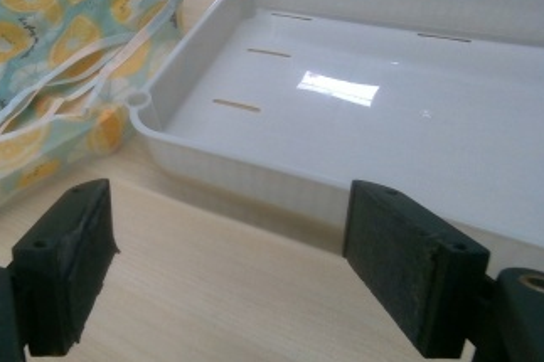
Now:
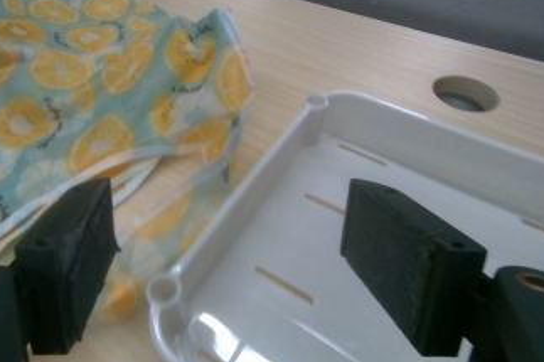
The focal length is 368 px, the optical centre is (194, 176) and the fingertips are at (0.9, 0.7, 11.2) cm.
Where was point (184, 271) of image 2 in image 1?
[152, 87]
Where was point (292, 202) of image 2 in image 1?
[238, 56]
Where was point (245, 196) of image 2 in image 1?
[194, 38]
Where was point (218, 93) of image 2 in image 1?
out of view
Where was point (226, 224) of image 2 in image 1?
[182, 59]
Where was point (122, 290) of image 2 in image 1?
[107, 113]
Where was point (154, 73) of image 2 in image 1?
out of view
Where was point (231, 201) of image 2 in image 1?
[182, 43]
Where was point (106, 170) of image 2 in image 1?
[82, 59]
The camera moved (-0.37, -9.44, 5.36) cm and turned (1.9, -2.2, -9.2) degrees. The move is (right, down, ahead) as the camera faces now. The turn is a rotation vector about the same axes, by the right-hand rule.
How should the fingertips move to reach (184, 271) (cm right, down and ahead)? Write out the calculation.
Match in image 1: (152, 87)
Lens distortion: small
Corrected for the turn = (152, 87) rotated by (-1.9, 2.2, 9.2) degrees = (180, 96)
Parallax in y = 96 − 271 = -175 px
Pixels from centre = 96 − 176 = -80 px
Depth = (focal length × move down − pixels from centre × move ahead) ÷ parallax = (368 × (-9.44) − (-80) × 5.36) ÷ (-175) = (-3473.92 − (-428.8)) ÷ (-175) = -3045.12 ÷ (-175) = 17.4 cm
Right of the camera = (x − centre x) × depth ÷ focal length = (184 − 194) × 17.4 ÷ 368 = -0.5 cm
Down from the camera = (y − centre y) × depth ÷ focal length = (271 − 176) × 17.4 ÷ 368 = 4.5 cm
Offset = (right, down, depth) − fingertips = (-0.5, 4.5, 17.4) − (0.9, 0.7, 11.2) = (-1.4, 3.8, 6.2) cm
If I closed now, would that point be between the fingertips? no
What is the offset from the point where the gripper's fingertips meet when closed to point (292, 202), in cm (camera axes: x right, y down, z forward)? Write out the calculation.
Match in image 1: (238, 56)
Lens distortion: small
Corrected for the turn = (238, 56) rotated by (-1.9, 2.2, 9.2) degrees = (269, 78)
Parallax in y = 78 − 202 = -124 px
Pixels from centre = 78 − 176 = -98 px
Depth = (focal length × move down − pixels from centre × move ahead) ÷ parallax = (368 × (-9.44) − (-98) × 5.36) ÷ (-124) = (-3473.92 − (-525.28)) ÷ (-124) = -2948.64 ÷ (-124) = 23.8 cm
Right of the camera = (x − centre x) × depth ÷ focal length = (292 − 194) × 23.8 ÷ 368 = 6.3 cm
Down from the camera = (y − centre y) × depth ÷ focal length = (202 − 176) × 23.8 ÷ 368 = 1.7 cm
Offset = (right, down, depth) − fingertips = (6.3, 1.7, 23.8) − (0.9, 0.7, 11.2) = (5.4, 1.0, 12.6) cm
If I closed now, would that point be between the fingertips? no
